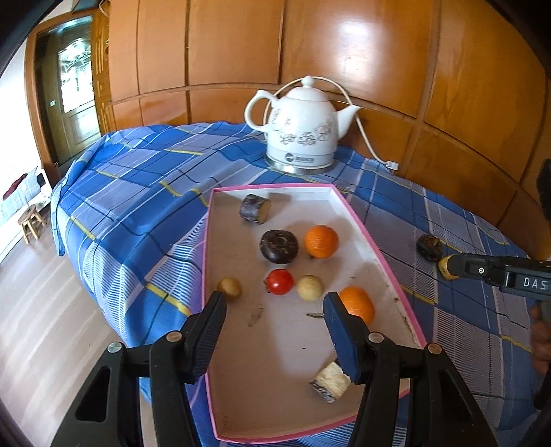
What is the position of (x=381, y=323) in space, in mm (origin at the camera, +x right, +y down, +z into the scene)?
(110, 86, 186)

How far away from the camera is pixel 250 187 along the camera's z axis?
0.993 feet

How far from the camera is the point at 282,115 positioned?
0.346 metres

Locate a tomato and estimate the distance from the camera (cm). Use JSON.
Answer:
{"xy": [280, 281], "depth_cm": 19.5}

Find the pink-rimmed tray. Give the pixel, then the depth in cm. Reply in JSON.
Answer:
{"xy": [350, 264], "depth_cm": 24.0}

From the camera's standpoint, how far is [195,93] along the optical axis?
593 millimetres

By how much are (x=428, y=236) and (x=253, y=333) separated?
0.288m

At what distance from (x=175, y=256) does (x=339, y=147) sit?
1.611ft

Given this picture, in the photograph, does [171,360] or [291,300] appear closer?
[171,360]

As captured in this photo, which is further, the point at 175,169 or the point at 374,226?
the point at 175,169

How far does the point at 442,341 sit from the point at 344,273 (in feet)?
0.508

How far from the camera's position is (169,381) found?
50 millimetres

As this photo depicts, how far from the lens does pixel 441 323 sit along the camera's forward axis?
18.5 cm

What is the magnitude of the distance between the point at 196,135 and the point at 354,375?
700mm

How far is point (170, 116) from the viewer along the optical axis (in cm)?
70.5

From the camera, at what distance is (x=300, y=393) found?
0.139 meters

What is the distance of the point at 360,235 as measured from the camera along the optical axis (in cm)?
25.0

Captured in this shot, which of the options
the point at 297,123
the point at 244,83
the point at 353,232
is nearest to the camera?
the point at 353,232

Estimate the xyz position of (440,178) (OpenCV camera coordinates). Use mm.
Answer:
(445, -165, 419)
